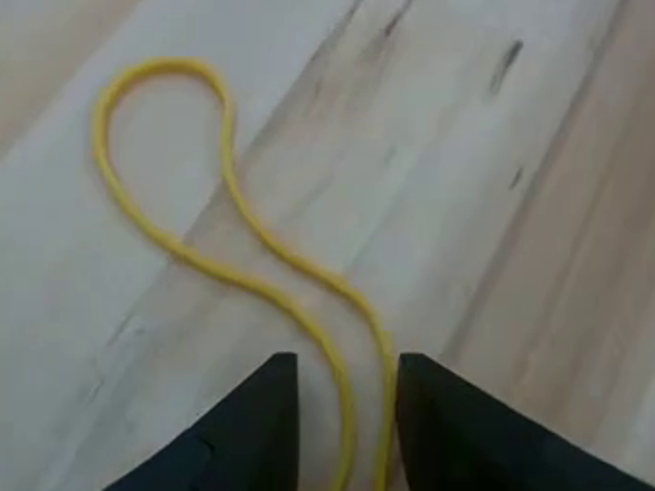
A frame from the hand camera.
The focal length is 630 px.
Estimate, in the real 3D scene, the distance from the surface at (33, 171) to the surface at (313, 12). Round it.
7 centimetres
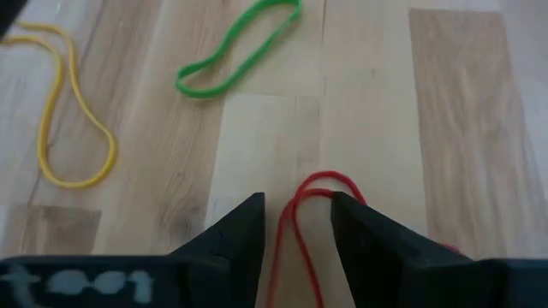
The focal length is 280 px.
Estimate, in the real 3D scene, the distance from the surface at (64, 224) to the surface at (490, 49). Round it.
21 centimetres
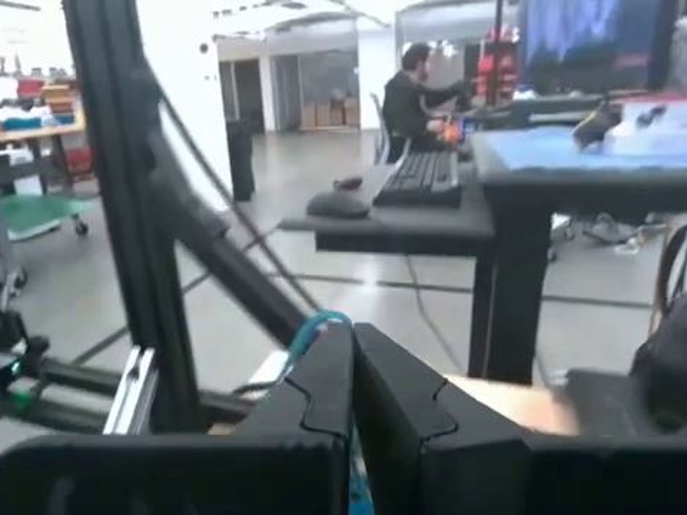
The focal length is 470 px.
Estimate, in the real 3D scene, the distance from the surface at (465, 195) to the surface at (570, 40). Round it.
29 centimetres
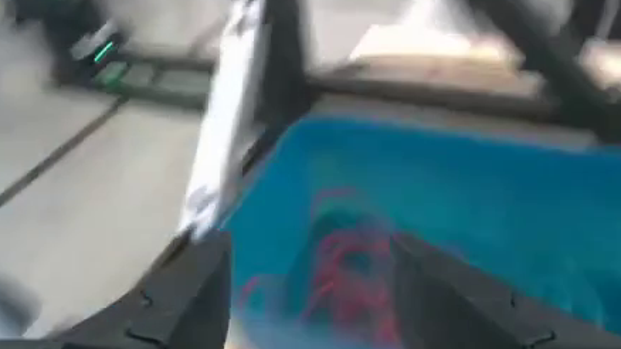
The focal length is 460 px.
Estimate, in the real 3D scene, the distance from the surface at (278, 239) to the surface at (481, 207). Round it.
11 centimetres
